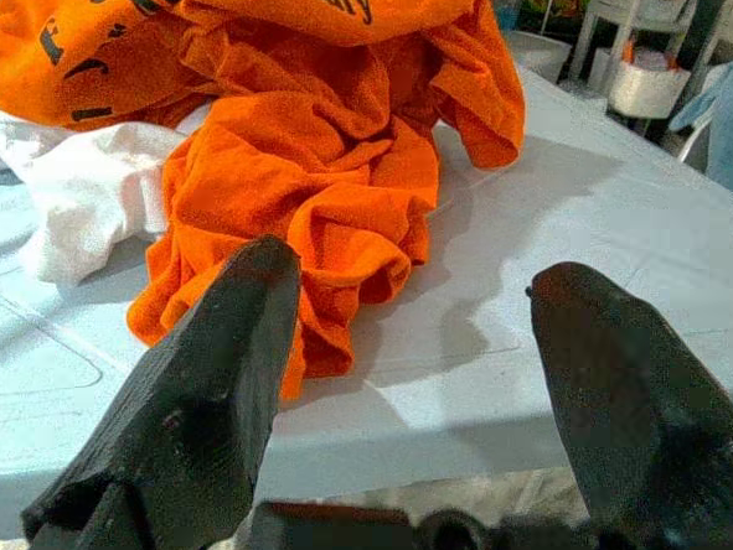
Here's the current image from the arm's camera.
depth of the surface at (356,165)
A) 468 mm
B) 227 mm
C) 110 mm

B)

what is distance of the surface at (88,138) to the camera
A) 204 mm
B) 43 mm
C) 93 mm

A)

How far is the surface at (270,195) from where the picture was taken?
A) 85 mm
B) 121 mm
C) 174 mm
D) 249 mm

C)

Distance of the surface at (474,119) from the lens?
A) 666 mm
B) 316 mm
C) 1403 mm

B)

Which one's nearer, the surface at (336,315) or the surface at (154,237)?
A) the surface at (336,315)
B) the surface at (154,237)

A)

